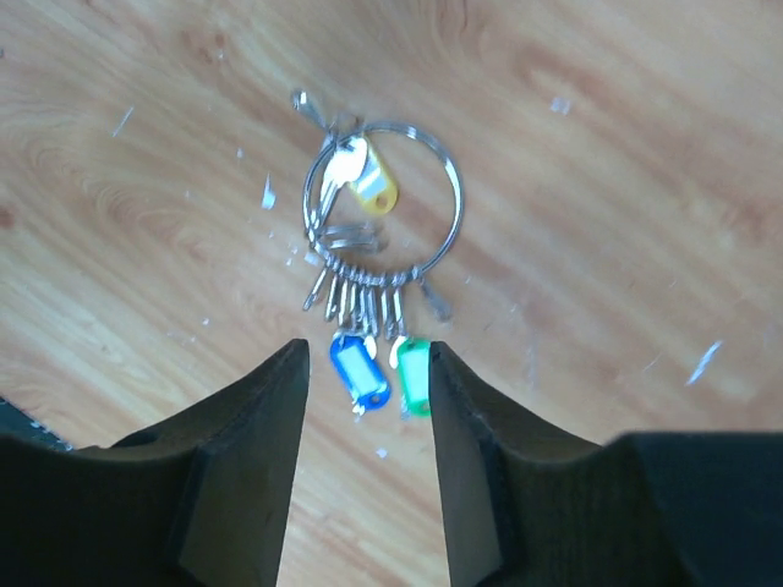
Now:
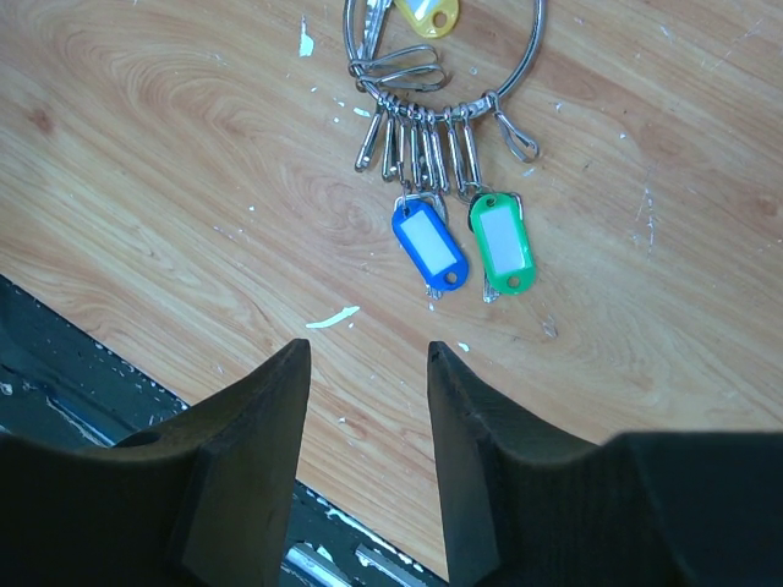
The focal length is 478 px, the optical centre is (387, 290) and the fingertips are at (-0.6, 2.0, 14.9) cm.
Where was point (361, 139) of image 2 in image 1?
[309, 283]
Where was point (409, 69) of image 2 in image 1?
[353, 241]
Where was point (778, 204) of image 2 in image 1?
[619, 369]
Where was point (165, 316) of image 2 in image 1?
[111, 404]
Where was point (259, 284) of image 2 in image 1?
[206, 386]
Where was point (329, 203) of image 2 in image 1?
[277, 328]
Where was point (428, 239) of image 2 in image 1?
[359, 368]
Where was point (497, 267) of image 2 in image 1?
[413, 395]
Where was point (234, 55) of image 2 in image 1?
[202, 195]
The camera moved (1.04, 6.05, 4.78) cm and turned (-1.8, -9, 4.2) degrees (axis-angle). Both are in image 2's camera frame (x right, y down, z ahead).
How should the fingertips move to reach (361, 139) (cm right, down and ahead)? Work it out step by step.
Same point in image 1: (309, 283)
Lens distortion: small
Without the rotation = (309, 283) rotated by (1.8, 9, -4.2) degrees = (384, 271)
Parallax in y = 271 - 139 = 132 px
Pixels from centre = 271 - 290 = -19 px
Depth = (focal length * move down - pixels from centre * move ahead) / parallax = (478 * 6.05 - (-19) * 4.78) / 132 = (2891.9 - (-90.82)) / 132 = 2982.72 / 132 = 22.6 cm
Right of the camera = (x - centre x) * depth / focal length = (361 - 387) * 22.6 / 478 = -1.2 cm
Down from the camera = (y - centre y) * depth / focal length = (139 - 290) * 22.6 / 478 = -7.1 cm
From the fingertips = (right, down, depth) - fingertips = (-1.2, -7.1, 22.6) - (-0.6, 2.0, 14.9) = (-0.6, -9.1, 7.7) cm
Between the fingers? no
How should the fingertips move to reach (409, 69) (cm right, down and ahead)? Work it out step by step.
Same point in image 1: (353, 241)
Lens distortion: small
Without the rotation = (353, 241) rotated by (1.8, 9, -4.2) degrees = (424, 226)
Parallax in y = 226 - 69 = 157 px
Pixels from centre = 226 - 290 = -64 px
Depth = (focal length * move down - pixels from centre * move ahead) / parallax = (478 * 6.05 - (-64) * 4.78) / 157 = (2891.9 - (-305.92)) / 157 = 3197.82 / 157 = 20.4 cm
Right of the camera = (x - centre x) * depth / focal length = (409 - 387) * 20.4 / 478 = 0.9 cm
Down from the camera = (y - centre y) * depth / focal length = (69 - 290) * 20.4 / 478 = -9.4 cm
From the fingertips = (right, down, depth) - fingertips = (0.9, -9.4, 20.4) - (-0.6, 2.0, 14.9) = (1.5, -11.4, 5.5) cm
Between the fingers? no
